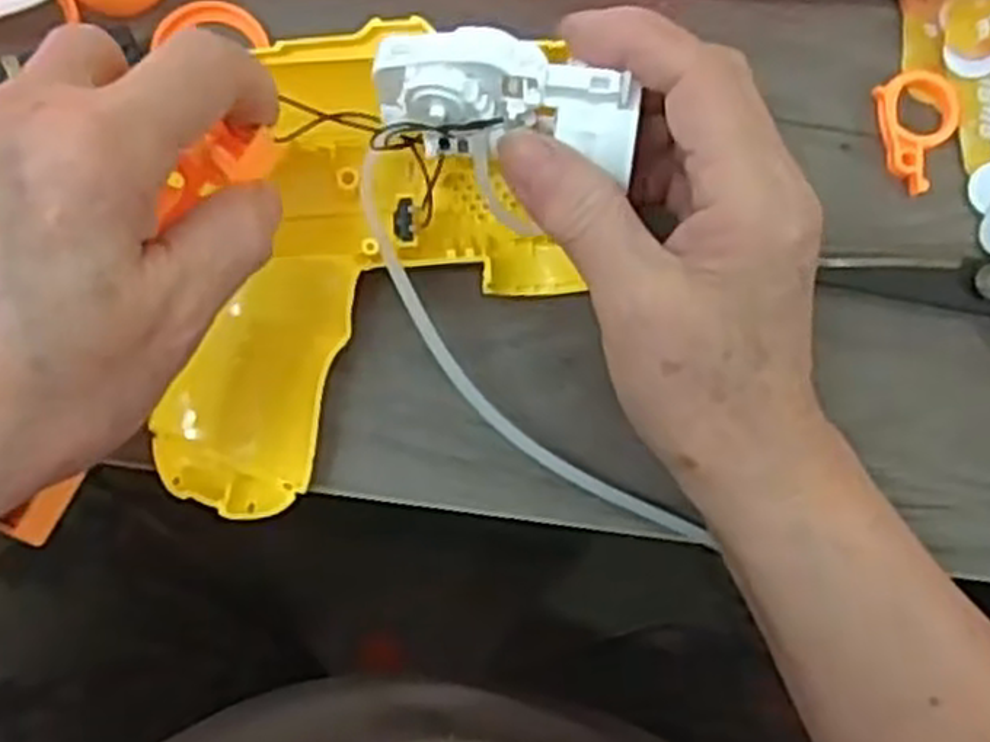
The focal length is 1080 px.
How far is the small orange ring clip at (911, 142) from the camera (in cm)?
33.4
